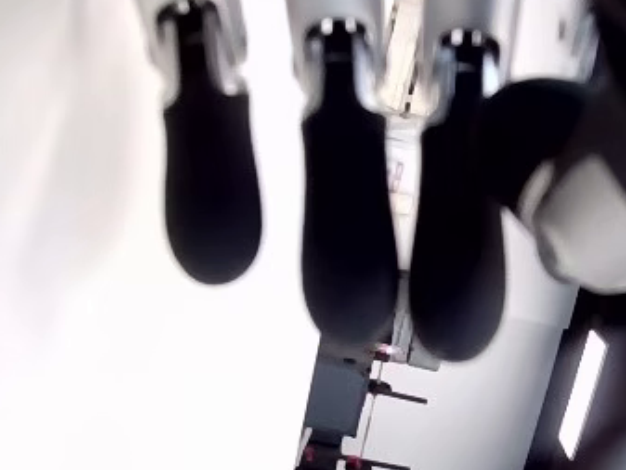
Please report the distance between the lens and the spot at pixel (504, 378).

383.7 cm

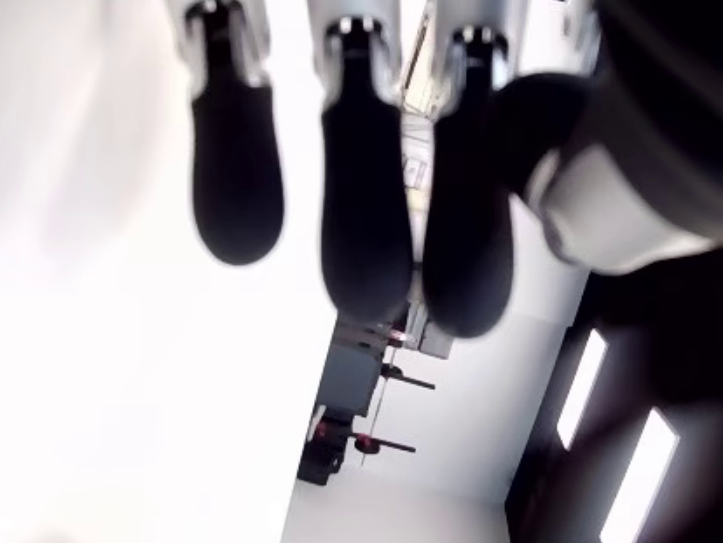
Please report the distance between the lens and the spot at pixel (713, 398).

281.7 cm

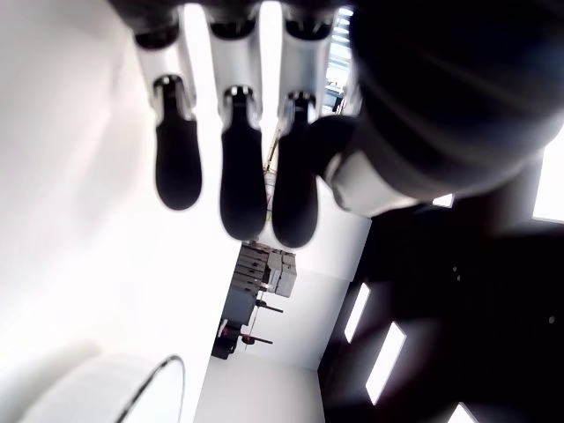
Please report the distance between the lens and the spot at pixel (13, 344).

8.3 cm

